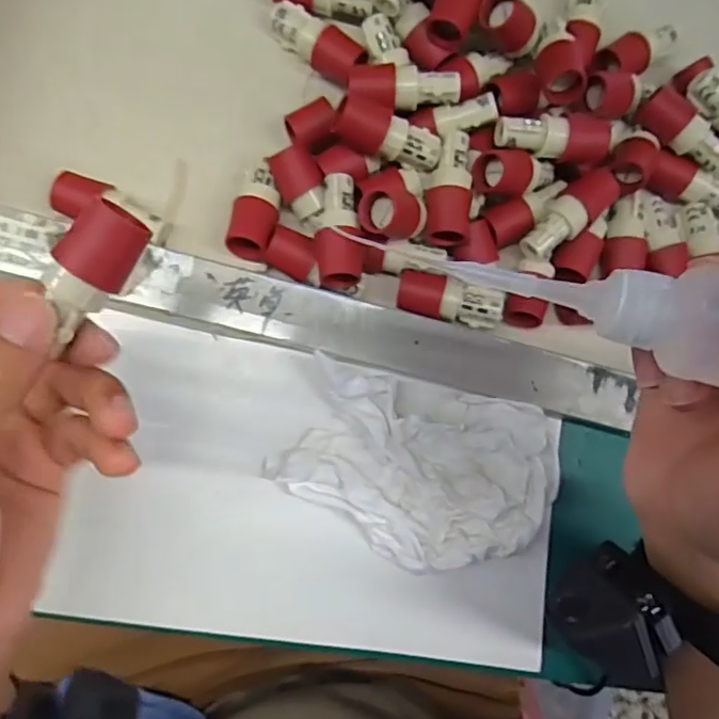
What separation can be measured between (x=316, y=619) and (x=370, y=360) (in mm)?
135

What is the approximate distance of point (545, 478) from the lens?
30.2 centimetres

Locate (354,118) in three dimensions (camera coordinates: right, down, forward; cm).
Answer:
(-0.2, -11.4, 28.4)

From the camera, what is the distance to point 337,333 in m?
0.296

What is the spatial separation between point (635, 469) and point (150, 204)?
0.254m

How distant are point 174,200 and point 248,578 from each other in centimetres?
19.8

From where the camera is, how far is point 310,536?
315mm

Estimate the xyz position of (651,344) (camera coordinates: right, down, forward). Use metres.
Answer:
(0.077, -0.004, 0.157)

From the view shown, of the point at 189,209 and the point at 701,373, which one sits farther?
the point at 189,209

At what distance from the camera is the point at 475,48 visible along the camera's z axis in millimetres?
313

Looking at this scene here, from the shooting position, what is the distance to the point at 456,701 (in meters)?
0.460

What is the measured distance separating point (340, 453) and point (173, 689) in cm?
26.9

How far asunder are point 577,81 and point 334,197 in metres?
0.137

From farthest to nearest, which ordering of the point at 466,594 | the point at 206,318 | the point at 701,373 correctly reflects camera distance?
the point at 466,594
the point at 206,318
the point at 701,373

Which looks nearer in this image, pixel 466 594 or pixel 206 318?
pixel 206 318

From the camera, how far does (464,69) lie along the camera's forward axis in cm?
31.1

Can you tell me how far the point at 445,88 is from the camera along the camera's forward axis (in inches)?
11.35

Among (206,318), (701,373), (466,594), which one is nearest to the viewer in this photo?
(701,373)

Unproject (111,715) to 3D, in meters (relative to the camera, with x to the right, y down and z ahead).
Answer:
(-0.095, 0.136, 0.228)

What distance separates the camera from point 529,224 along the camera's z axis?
0.305 m

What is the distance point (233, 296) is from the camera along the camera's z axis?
0.288 meters

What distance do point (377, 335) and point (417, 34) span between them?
0.157m

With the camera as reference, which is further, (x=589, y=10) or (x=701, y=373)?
(x=589, y=10)
